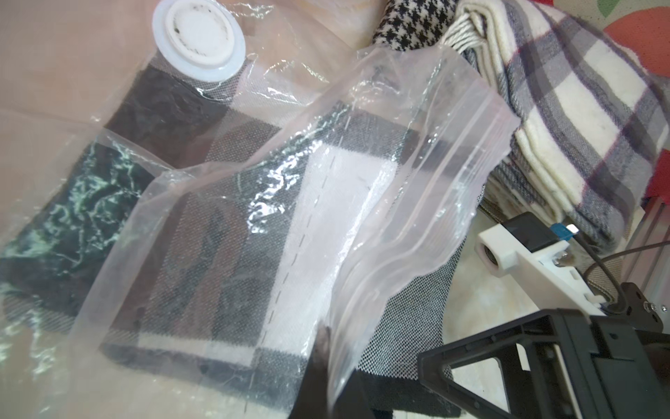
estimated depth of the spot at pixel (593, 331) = 0.12 m
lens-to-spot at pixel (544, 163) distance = 0.21 m
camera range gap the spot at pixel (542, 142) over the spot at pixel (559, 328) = 0.09 m
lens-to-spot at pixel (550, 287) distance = 0.15 m
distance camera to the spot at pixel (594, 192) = 0.21 m
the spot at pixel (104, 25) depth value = 0.22 m
